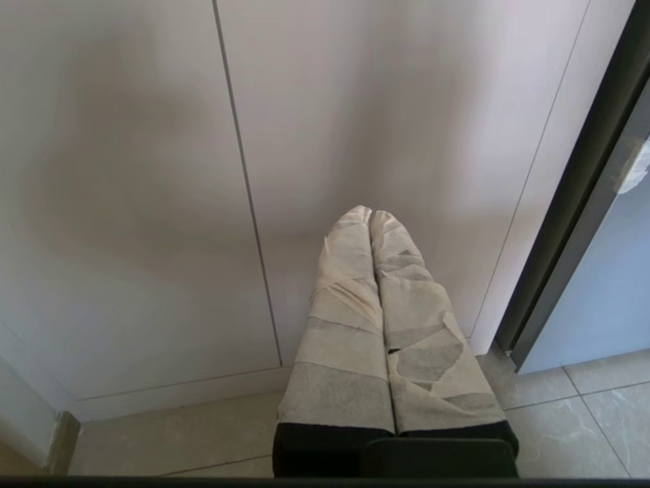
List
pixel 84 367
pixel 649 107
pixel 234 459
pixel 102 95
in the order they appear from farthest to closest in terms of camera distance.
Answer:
pixel 234 459 → pixel 84 367 → pixel 649 107 → pixel 102 95

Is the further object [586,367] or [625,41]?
[586,367]

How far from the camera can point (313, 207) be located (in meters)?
0.69

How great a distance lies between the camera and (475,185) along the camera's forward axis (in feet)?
2.40

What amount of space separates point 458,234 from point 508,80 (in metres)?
0.29

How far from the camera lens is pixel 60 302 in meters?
0.71

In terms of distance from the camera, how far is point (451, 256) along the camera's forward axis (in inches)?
33.36

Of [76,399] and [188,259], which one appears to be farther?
[76,399]

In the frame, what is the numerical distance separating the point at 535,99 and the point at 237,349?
2.303 feet

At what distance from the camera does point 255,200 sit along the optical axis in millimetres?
663

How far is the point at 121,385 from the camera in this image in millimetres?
917

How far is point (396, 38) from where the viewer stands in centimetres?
53.6

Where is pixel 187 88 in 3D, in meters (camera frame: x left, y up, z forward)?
(0.163, 0.184, 0.527)

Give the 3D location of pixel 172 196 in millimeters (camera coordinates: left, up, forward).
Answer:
(216, 67, 626)

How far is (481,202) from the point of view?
76.3cm

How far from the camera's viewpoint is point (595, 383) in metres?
1.09

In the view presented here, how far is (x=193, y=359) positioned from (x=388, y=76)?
0.66 metres

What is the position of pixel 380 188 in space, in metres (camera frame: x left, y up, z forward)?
(-0.086, 0.088, 0.696)

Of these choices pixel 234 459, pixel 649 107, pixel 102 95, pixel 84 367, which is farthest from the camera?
pixel 234 459

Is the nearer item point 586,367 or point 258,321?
point 258,321

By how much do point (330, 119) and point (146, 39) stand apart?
0.770ft

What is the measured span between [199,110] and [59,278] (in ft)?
1.17

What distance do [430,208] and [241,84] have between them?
1.218 feet
